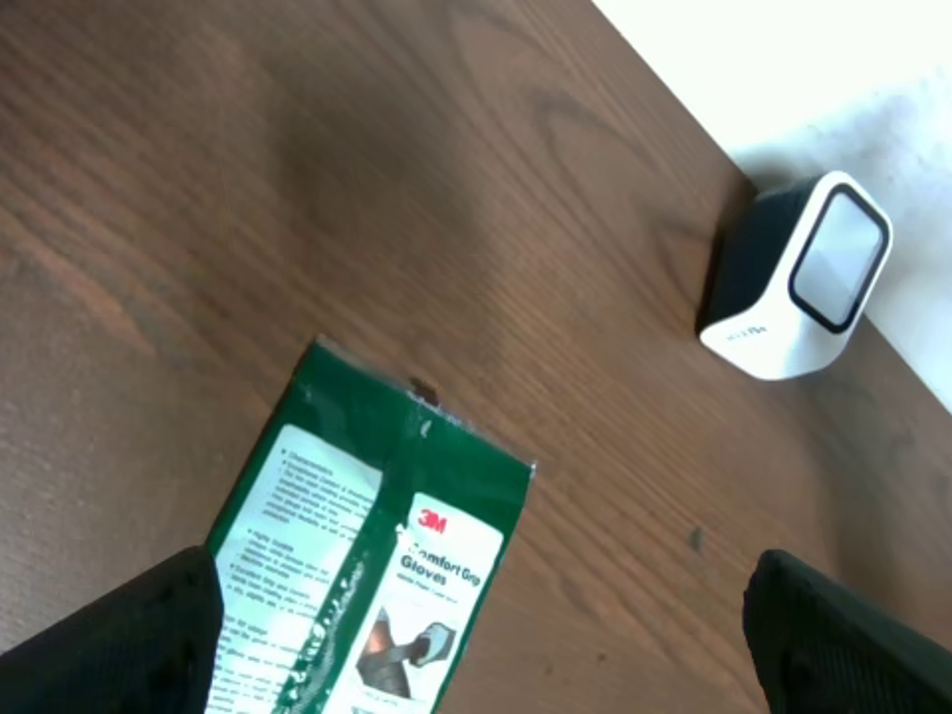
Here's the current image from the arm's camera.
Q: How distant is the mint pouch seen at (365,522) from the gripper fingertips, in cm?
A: 20.4 centimetres
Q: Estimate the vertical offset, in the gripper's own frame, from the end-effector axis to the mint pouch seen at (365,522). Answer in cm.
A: down: 12.1 centimetres
